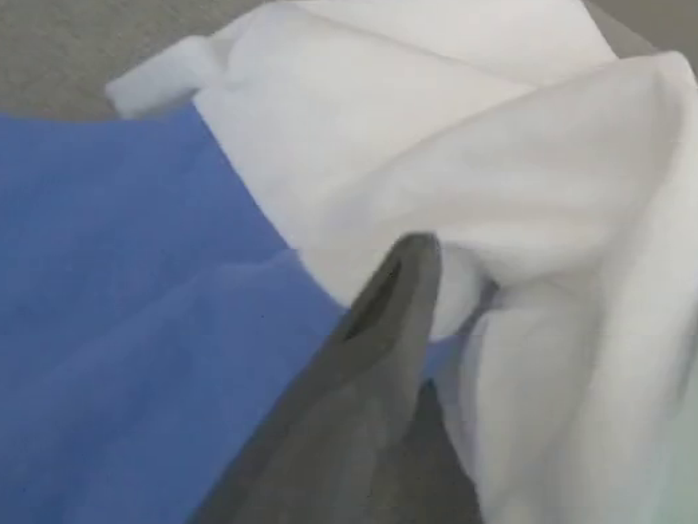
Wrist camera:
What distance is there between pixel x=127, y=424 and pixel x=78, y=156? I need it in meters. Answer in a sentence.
Between pixel x=127, y=424 and pixel x=78, y=156, the distance is 0.066 m.
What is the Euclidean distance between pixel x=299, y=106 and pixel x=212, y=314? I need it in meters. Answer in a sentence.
In the real scene, pixel x=299, y=106 and pixel x=212, y=314 are separated by 0.055 m, point to point.
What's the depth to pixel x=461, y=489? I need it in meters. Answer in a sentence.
As far as I can tell, pixel x=461, y=489 is 0.161 m from the camera.
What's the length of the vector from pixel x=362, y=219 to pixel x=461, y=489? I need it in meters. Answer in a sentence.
Pixel x=461, y=489 lies at a distance from pixel x=362, y=219 of about 0.069 m.
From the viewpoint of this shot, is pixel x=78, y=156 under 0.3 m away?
Yep
